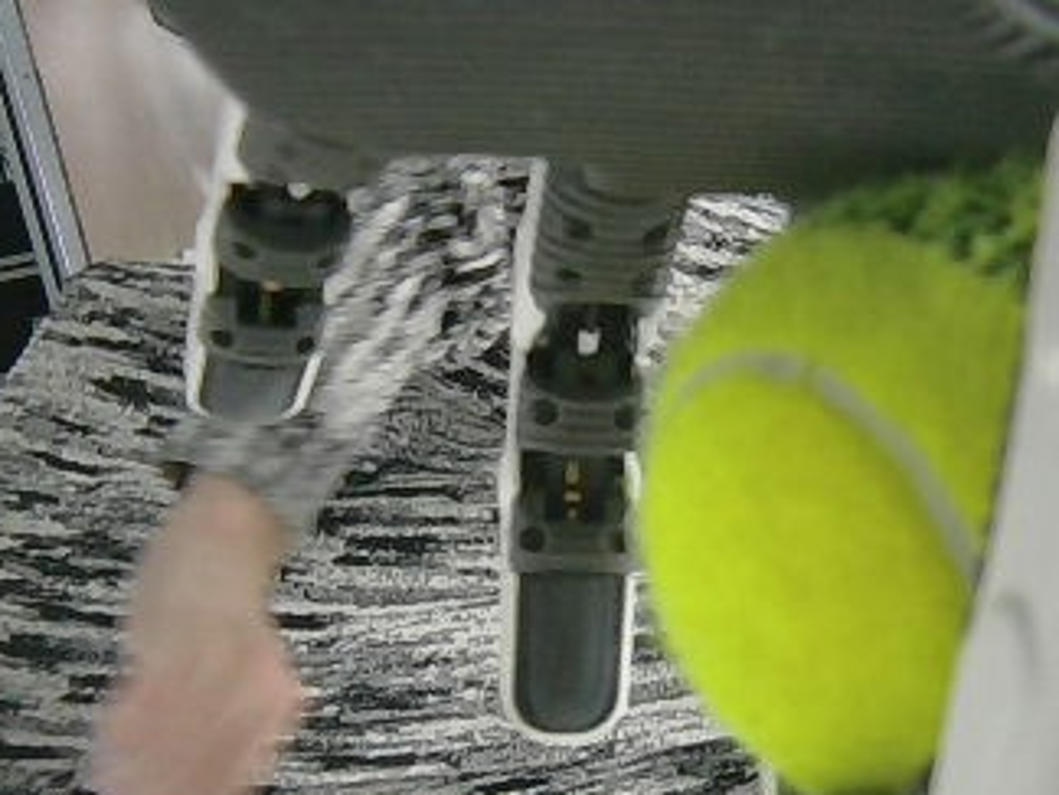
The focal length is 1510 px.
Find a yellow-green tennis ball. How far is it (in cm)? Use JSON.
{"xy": [825, 521], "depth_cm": 10.3}
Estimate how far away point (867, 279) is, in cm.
10.0
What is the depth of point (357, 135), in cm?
10.8
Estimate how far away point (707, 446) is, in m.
0.109
